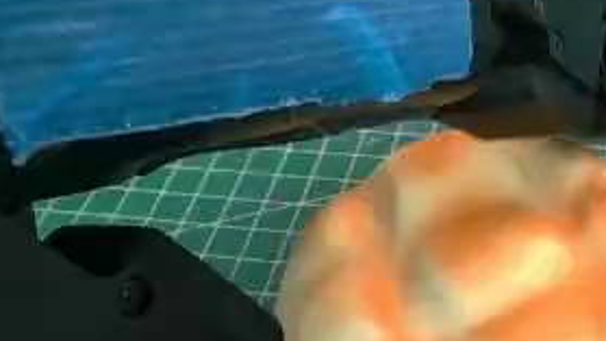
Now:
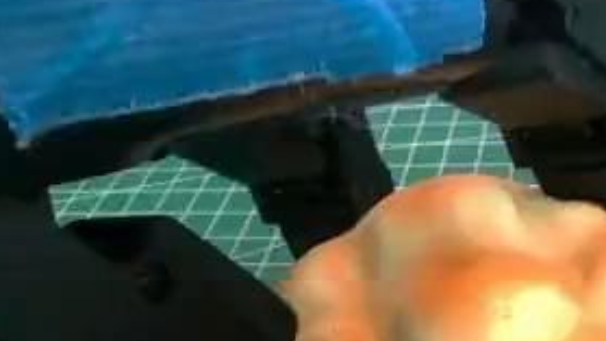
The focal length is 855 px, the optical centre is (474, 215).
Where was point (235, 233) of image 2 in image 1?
[226, 193]
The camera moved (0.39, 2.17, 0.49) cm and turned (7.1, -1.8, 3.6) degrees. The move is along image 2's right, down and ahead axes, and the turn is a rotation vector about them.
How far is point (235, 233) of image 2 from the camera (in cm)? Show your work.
Same point in image 1: (226, 193)
Lens distortion: small
Corrected for the turn = (226, 193) rotated by (-7.1, 1.8, -3.6) degrees = (256, 314)
Parallax in y = 314 − 233 = 81 px
Pixels from centre = 314 − 215 = 99 px
Depth = (focal length × move down − pixels from centre × move ahead) / parallax = (855 × 2.17 − 99 × 0.49) / 81 = (1855.35 − 48.51) / 81 = 1806.84 / 81 = 22.3 cm
